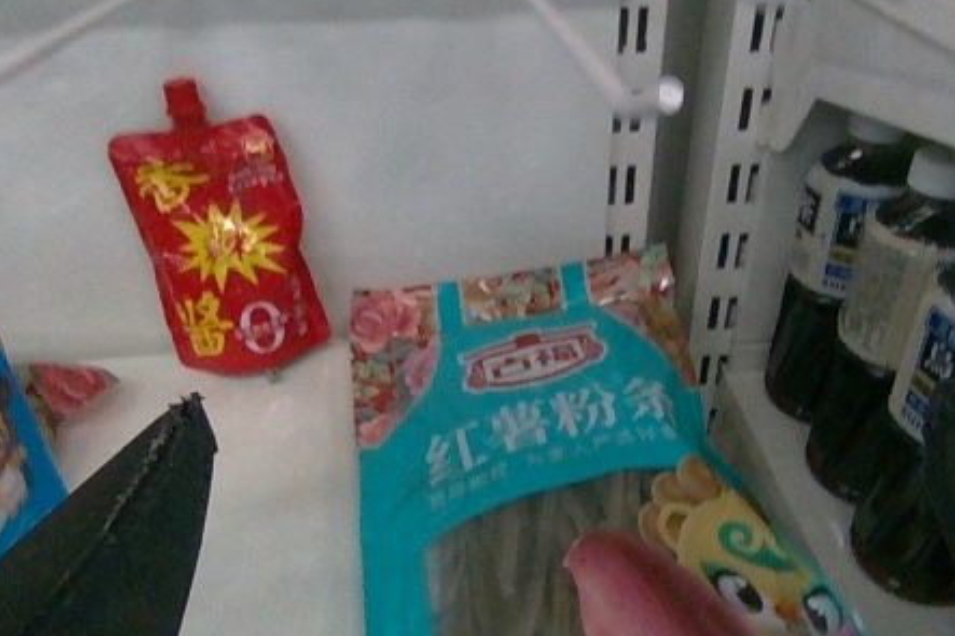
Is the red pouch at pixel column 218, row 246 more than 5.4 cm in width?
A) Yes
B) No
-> A)
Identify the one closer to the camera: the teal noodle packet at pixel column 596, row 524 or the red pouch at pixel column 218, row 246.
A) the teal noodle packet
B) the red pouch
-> A)
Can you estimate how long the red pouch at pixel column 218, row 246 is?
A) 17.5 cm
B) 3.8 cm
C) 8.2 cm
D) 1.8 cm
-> A)
